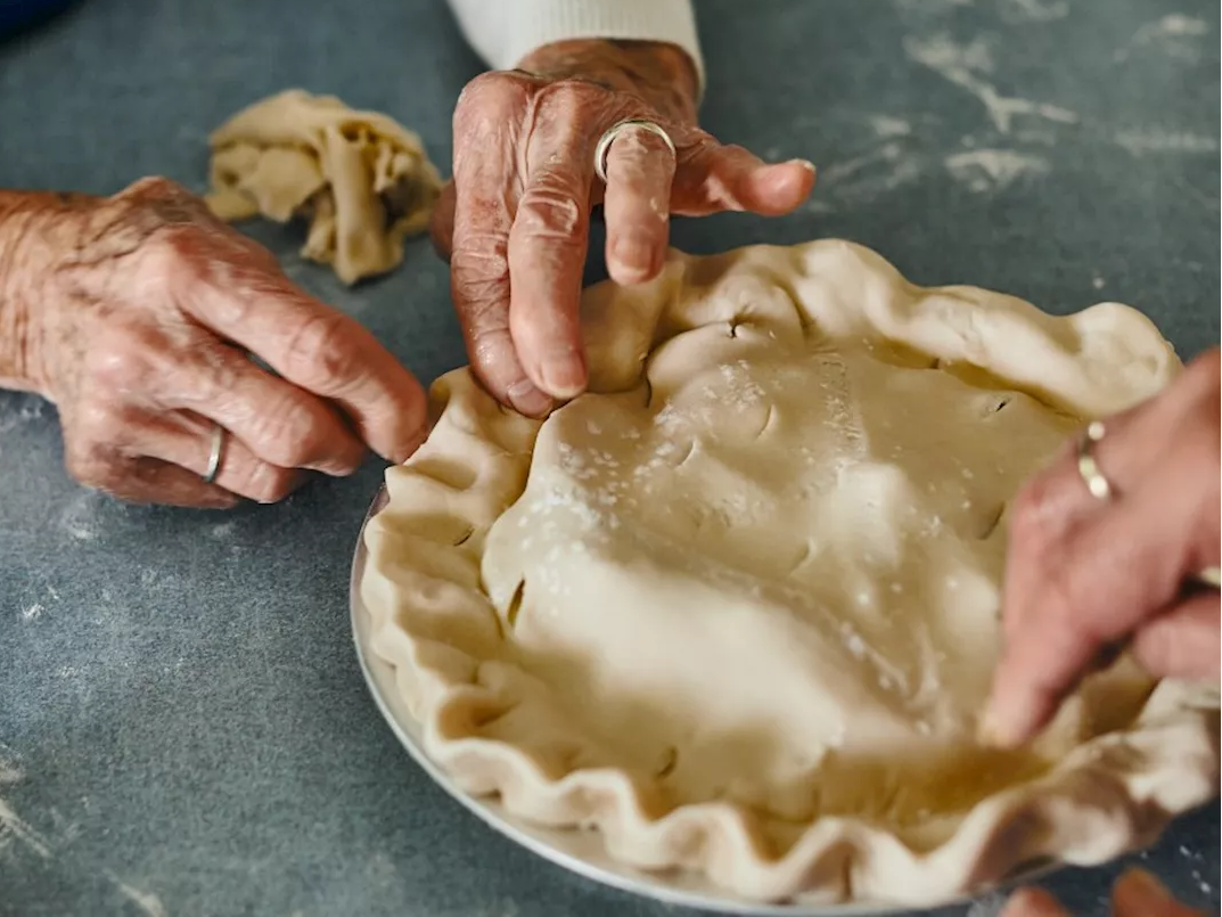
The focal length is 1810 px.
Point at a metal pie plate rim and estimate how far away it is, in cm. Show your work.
Pixel: (577, 842)
Edges: (357, 655), (951, 906)
Span in pixels = √((951 − 357)² + (906 − 655)²) = 645 px
True span ≈ 18.1 cm
Distance from the camera = focal length × true span / span in pixels = 1810 × 18.1 / 645 = 50.8 cm
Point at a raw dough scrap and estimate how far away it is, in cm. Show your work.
Pixel: (326, 180)
Edges: (212, 136), (431, 218)
Span in pixels = √((431 − 212)² + (218 − 136)²) = 234 px
True span ≈ 9.8 cm
Distance from the camera = focal length × true span / span in pixels = 1810 × 9.8 / 234 = 75.8 cm
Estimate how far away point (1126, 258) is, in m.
0.72
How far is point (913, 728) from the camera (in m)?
0.51
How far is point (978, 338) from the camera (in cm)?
61.6
